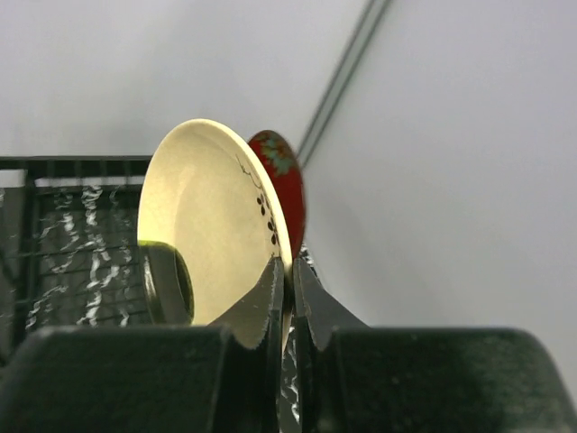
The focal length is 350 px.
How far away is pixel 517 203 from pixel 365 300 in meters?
0.307

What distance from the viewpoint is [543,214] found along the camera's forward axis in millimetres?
369

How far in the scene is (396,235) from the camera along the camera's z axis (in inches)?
21.68

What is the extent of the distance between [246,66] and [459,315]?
0.479 m

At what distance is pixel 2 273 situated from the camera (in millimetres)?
496

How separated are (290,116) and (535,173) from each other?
424mm

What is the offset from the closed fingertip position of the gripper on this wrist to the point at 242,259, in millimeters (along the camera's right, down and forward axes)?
(-24, 1, 33)

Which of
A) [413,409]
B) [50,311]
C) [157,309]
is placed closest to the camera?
[413,409]

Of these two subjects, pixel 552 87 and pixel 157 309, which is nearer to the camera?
pixel 157 309

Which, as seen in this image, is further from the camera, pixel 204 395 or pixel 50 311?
pixel 50 311

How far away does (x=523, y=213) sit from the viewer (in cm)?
38.6

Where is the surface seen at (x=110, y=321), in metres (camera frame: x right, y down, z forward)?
(-0.263, 0.146, 0.507)

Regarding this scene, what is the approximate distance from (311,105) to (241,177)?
0.531 m

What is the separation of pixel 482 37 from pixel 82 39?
0.492 meters

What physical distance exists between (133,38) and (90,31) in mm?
50

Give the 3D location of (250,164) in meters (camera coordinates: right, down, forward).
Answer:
(-0.018, -0.024, 0.151)

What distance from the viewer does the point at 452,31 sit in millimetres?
440

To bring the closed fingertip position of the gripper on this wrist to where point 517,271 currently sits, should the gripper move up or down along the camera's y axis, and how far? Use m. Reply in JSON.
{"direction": "down", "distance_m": 0.038}

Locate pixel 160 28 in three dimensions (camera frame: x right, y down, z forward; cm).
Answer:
(-17.5, -25.6, 46.6)

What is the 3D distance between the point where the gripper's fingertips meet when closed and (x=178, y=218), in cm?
10.3

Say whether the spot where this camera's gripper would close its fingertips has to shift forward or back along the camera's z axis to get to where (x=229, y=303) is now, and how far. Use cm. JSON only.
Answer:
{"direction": "forward", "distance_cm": 4.3}

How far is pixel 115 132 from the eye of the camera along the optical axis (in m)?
0.568

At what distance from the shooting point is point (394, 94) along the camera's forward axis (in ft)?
1.739

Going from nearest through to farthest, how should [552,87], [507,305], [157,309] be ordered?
[157,309]
[552,87]
[507,305]

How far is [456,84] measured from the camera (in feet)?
1.448

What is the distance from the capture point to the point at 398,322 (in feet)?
1.824
